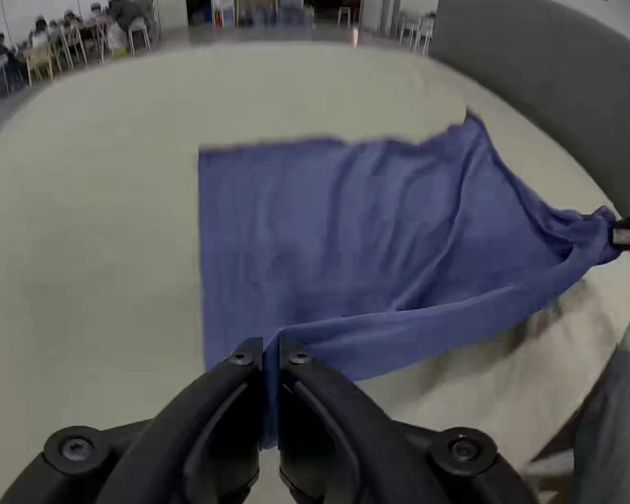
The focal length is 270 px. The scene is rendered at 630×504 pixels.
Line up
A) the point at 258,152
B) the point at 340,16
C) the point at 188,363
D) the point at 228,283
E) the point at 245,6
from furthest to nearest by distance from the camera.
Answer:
the point at 340,16 > the point at 245,6 > the point at 258,152 > the point at 228,283 > the point at 188,363

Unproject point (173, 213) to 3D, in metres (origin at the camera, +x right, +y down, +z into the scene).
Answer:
(-0.165, -0.044, 0.282)

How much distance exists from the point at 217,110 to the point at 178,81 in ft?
0.920

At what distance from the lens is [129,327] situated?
0.196m

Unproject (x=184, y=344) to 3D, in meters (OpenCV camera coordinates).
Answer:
(-0.105, 0.081, 0.199)

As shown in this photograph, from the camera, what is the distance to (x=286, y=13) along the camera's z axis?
4201 millimetres

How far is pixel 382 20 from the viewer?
14.989 ft

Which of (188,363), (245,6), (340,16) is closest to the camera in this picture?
(188,363)

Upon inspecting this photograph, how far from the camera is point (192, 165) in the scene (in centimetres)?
33.9

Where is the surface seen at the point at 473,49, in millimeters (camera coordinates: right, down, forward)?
(781, -874, 868)

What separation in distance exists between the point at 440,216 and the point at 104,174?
19.19 inches

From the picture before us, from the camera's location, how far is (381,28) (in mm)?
4746

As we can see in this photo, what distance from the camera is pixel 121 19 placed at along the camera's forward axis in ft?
7.362

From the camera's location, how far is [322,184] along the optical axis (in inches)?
13.07

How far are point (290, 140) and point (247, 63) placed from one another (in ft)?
1.706

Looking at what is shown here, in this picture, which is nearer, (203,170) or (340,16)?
(203,170)

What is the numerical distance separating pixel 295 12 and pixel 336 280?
644.2cm

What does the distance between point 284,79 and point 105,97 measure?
511 millimetres

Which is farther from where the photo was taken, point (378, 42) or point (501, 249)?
point (378, 42)

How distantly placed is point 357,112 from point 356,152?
0.580ft

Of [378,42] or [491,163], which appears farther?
[378,42]

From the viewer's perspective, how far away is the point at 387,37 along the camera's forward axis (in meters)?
4.782

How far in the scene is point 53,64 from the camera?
2.233 meters
